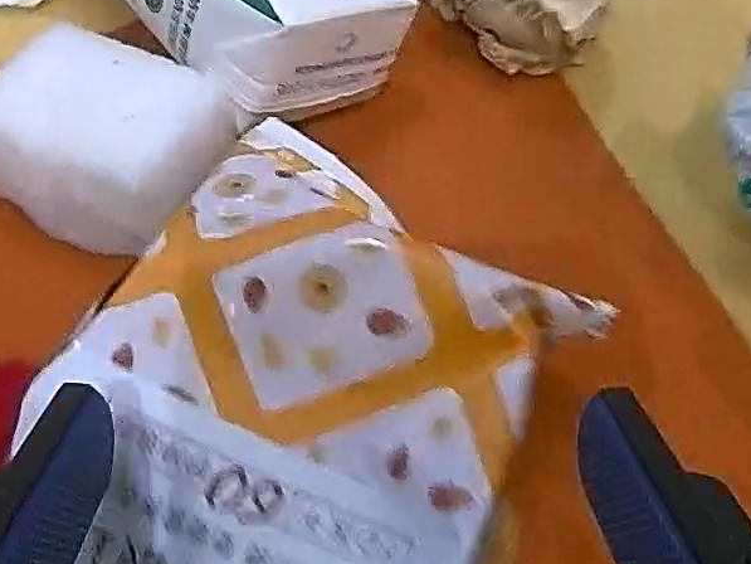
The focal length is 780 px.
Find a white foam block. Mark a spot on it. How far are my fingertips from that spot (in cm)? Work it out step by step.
Where the fingertips would meet: at (342, 412), depth ≈ 13.1 cm
White foam block: at (92, 134), depth ≈ 16.3 cm
Ahead = object depth - fingertip depth = 16.3 - 13.1 = 3.2 cm
Right of the fingertips ≈ -5.5 cm
Down from the fingertips ≈ -5.1 cm
Distance = √(ahead² + right² + down²) = √(3.2² + (-5.5)² + (-5.1)²) = 8.2 cm
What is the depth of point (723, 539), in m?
0.076
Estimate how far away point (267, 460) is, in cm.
12.7
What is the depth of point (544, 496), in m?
0.145
